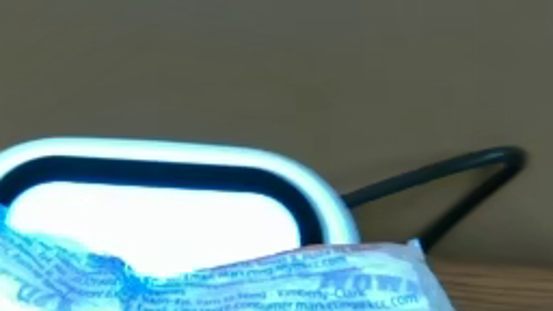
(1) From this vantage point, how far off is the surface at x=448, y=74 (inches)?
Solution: It's roughly 9.4 inches from the lens.
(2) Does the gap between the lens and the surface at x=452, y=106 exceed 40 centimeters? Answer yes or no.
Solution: no
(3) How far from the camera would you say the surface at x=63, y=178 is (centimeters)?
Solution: I'd say 15.7 centimeters.
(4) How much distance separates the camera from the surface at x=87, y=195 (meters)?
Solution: 0.156 meters from the camera.
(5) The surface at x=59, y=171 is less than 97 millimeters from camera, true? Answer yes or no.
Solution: no
